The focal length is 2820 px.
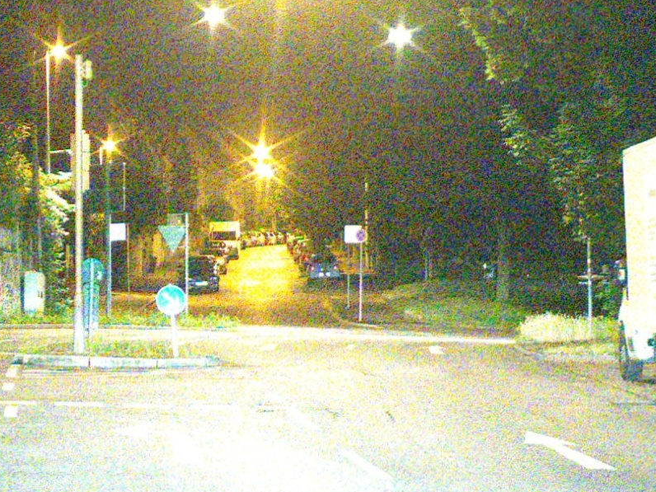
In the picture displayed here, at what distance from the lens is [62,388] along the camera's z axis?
3197cm

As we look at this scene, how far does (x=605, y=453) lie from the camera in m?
23.5

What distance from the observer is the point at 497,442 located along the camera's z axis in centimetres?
2446

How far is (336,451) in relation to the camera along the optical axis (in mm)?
22539

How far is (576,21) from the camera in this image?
43909 millimetres

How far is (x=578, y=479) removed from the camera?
804 inches

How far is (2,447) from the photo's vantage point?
73.4 feet

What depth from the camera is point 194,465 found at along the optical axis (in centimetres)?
2092
